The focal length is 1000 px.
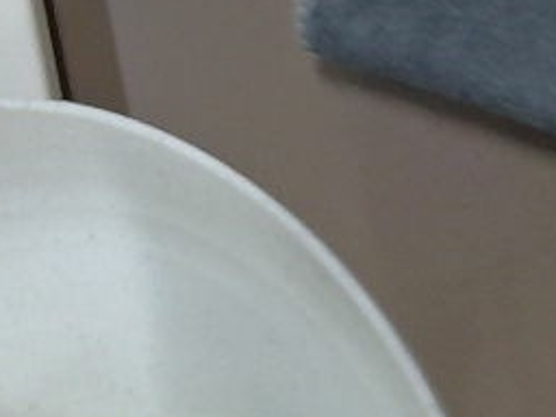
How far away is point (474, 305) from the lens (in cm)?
26.4

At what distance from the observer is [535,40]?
24.8 centimetres

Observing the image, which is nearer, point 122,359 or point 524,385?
point 122,359

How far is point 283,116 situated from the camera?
11.54 inches

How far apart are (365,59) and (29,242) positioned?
4.37 inches

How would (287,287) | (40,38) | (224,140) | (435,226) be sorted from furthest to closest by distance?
(40,38), (224,140), (435,226), (287,287)

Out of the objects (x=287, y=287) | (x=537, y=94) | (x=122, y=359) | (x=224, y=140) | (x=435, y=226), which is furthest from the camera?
(x=224, y=140)

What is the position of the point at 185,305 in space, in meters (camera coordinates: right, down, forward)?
(-0.016, 0.017, 0.186)

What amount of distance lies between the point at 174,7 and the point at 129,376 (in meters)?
0.15

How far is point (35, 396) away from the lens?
20.7 cm

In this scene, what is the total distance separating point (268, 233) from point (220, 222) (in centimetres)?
1.0

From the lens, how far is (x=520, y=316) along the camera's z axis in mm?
258

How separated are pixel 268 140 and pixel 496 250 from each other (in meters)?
0.08

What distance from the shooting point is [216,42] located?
305mm

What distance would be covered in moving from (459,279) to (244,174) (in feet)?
0.24

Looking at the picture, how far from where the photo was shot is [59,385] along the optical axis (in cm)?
20.4

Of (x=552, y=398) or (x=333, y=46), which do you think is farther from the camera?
(x=333, y=46)

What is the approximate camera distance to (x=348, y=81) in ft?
0.93

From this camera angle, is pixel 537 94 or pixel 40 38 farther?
pixel 40 38

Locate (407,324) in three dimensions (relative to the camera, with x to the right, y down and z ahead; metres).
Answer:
(0.035, 0.032, 0.274)

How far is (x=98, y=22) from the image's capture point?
327mm

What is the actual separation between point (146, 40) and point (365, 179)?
0.285 feet

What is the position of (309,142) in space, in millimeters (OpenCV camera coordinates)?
(9, -19, 289)
